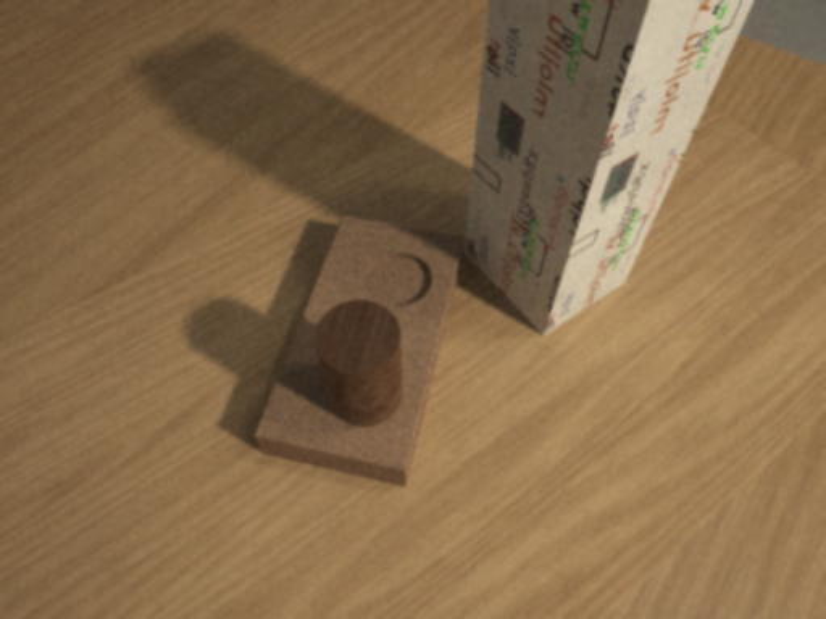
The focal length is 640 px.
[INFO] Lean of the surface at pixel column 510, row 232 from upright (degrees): 0°
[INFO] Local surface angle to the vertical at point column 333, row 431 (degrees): 90°
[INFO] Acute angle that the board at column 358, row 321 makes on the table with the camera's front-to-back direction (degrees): 14°
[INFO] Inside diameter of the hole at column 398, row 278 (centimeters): 3 cm
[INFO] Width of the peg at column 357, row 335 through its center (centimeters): 3 cm
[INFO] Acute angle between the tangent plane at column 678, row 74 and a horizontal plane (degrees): 90°
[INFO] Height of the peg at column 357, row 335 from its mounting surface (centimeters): 4 cm
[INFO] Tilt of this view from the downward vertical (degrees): 34°
